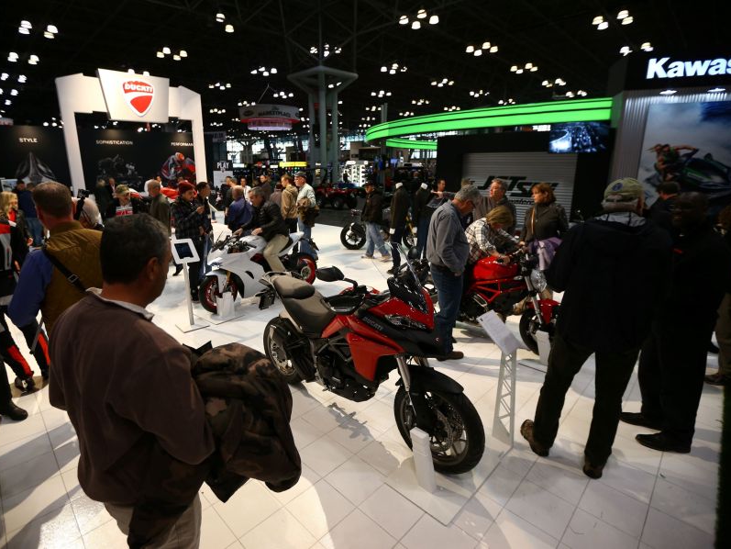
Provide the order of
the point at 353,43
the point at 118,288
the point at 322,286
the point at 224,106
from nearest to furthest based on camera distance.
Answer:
the point at 118,288
the point at 322,286
the point at 353,43
the point at 224,106

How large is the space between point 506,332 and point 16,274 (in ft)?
12.0

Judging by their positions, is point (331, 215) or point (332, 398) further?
point (331, 215)

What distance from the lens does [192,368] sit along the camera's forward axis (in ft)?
3.41

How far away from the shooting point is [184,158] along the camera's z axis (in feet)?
45.5

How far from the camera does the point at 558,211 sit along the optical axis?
4.45 meters

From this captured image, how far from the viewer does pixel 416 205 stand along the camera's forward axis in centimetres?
718

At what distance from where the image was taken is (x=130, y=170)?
12959mm

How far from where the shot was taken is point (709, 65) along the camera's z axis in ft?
26.6

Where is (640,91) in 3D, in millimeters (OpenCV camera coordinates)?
(5947, -3968, 8927)

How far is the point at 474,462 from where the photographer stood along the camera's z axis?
7.35ft

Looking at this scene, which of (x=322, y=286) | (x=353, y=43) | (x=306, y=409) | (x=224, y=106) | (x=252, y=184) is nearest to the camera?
(x=306, y=409)

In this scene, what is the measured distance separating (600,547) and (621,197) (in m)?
1.70

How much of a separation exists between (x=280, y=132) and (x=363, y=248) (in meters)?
40.4

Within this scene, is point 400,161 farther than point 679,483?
Yes

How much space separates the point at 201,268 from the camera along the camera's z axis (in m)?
5.66

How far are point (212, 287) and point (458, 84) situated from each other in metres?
22.8

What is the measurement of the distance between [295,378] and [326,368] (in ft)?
2.23

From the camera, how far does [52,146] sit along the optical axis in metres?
12.5

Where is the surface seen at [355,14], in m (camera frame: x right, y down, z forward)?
(-0.33, -8.06, 12.33)

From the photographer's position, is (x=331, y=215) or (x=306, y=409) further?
(x=331, y=215)

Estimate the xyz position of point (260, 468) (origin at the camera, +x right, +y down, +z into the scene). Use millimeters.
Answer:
(-294, 538, 1090)

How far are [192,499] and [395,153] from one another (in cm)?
3595
